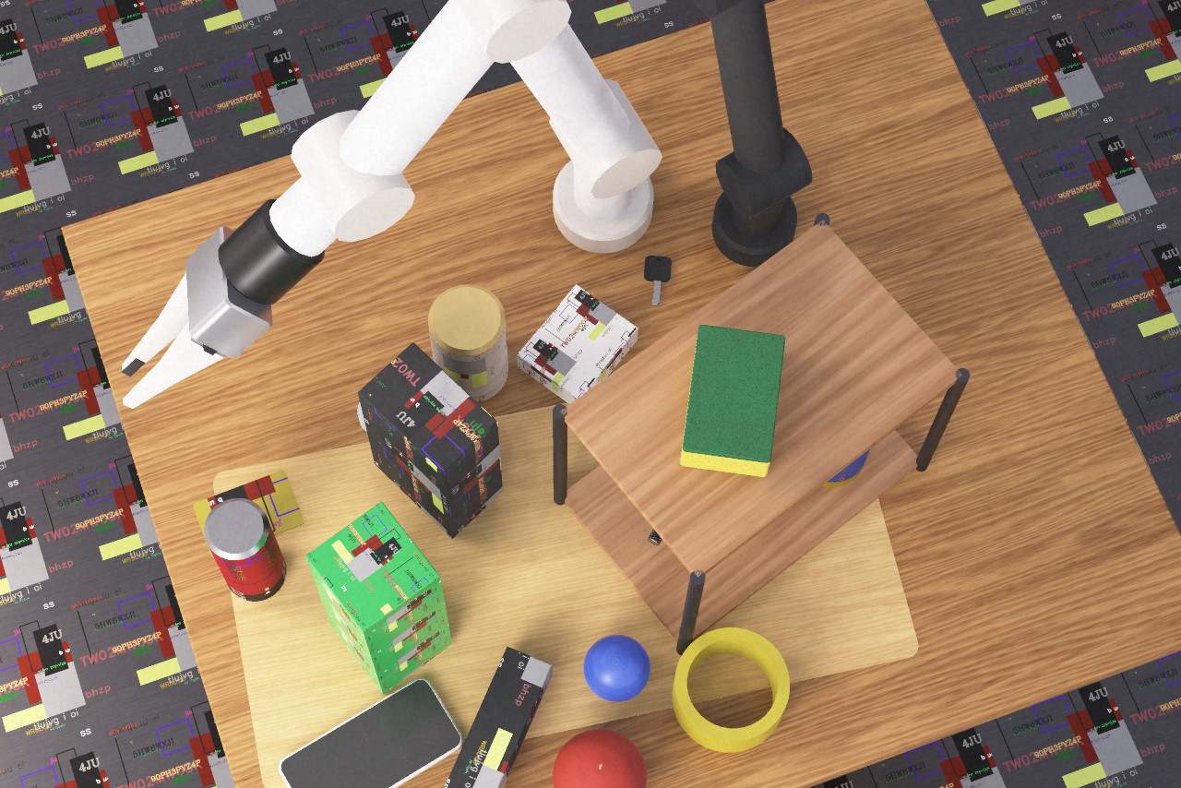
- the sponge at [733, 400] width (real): 0.2 ft.
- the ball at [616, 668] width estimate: 0.2 ft.
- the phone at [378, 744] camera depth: 6.2 ft.
